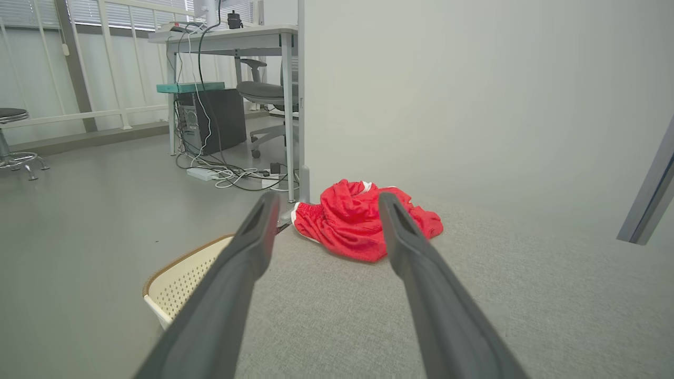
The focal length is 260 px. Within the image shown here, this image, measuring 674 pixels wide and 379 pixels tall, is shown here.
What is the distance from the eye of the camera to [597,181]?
0.614 m

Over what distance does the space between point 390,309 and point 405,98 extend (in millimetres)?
666

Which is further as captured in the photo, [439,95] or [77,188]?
[77,188]

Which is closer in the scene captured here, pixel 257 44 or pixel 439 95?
pixel 439 95

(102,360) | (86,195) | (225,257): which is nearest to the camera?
(225,257)

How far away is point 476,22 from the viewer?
63.9cm

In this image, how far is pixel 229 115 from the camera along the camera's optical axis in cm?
201.7

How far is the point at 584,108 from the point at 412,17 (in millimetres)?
489

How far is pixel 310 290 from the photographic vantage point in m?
0.298

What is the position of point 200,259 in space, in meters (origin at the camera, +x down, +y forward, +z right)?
(0.225, 0.736, -0.398)

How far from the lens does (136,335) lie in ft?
2.223

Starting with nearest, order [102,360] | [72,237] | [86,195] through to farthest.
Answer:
[102,360]
[72,237]
[86,195]

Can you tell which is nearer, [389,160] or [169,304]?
[169,304]

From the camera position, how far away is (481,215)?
46.4 centimetres

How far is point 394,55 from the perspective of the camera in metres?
0.762

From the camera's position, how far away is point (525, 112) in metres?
0.647

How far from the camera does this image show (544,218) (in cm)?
69.9

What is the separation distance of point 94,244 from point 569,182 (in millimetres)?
1703

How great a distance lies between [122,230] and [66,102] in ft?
6.347

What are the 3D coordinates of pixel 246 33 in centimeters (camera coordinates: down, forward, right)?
(-66.6, 112.7, -40.8)

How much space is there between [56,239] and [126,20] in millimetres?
2161

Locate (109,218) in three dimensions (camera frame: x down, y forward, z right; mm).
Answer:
(182, 1235, -1138)

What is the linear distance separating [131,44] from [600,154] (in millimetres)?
3375
